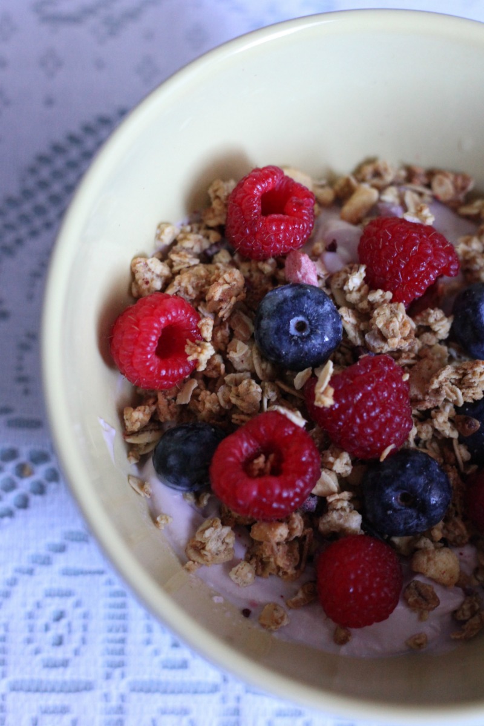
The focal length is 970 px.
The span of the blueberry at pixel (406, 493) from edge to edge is seventeen millimetres.
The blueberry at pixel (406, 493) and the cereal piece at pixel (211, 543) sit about thirty-six millimetres from each other.
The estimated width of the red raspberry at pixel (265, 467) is nineteen millimetres.
